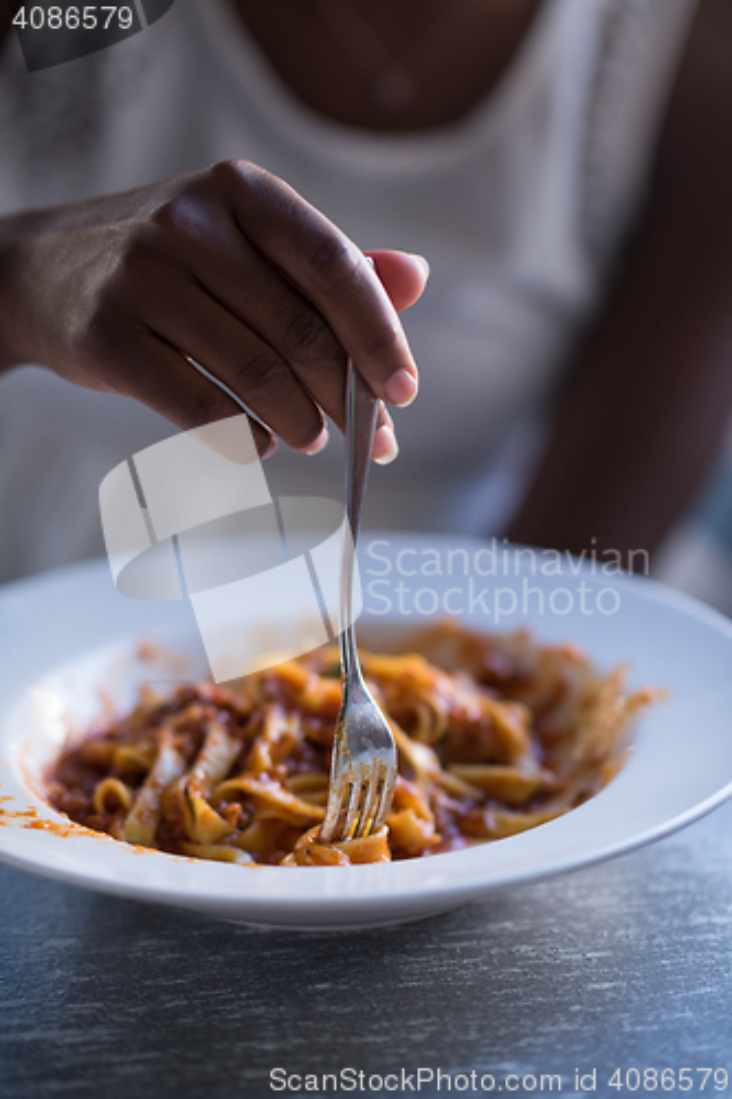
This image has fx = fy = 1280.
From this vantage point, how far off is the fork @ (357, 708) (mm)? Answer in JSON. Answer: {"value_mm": 391}
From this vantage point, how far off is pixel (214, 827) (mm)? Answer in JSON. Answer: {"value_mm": 408}
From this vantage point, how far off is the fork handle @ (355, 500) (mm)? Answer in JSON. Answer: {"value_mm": 362}
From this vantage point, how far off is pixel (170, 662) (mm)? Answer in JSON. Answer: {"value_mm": 532}
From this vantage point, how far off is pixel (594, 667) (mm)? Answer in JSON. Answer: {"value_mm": 501}
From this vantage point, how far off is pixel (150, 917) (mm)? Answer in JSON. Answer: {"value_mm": 379}
